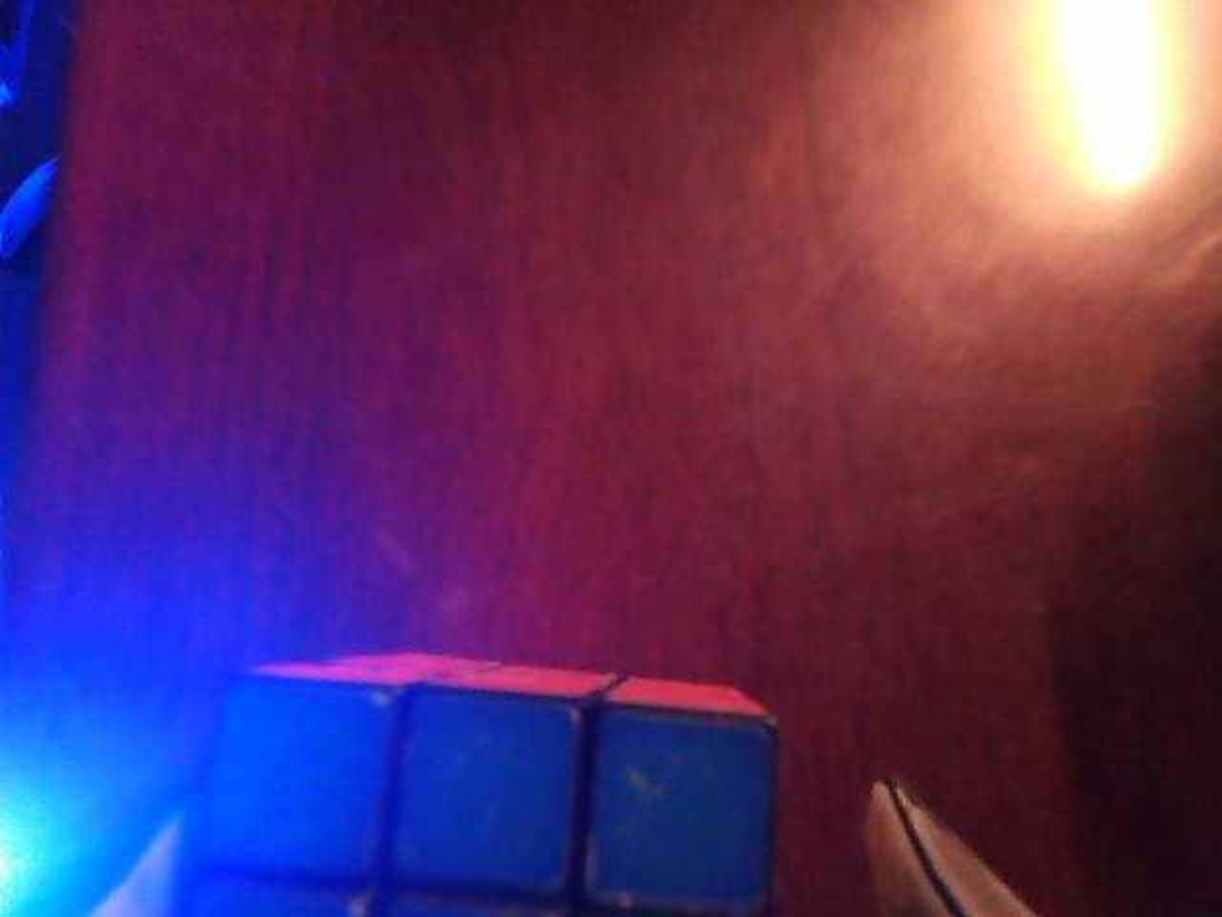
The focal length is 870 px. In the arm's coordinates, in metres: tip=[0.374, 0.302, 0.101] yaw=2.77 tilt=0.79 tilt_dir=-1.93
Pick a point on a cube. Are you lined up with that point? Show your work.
Cube: pixel (680, 793)
Going straight down, the gripper lands at: (540, 793)
Gap right in the image ~ 0.014 m
Gap up in the image ~ 0.002 m
Image right, in the arm's axes = (cos(yaw), sin(yaw)) = (cos(2.77), sin(2.77)) = (-0.932, 0.363)
Image up, in the arm's axes = (-sin(yaw), cos(yaw)) = (-0.363, -0.932)
Move = gap right * image right + gap up * image up = 0.014 * (-0.932, 0.363) + 0.002 * (-0.363, -0.932) = (-0.014, 0.003) m
New position = tip + move = (0.374, 0.302) + (-0.014, 0.003) = (0.360, 0.305) m
Distance to move = sqrt((-0.014)**2 + 0.003**2) = 0.014 m
Lined up (within 0.02 m)? 0.014 < 0.02, so yes
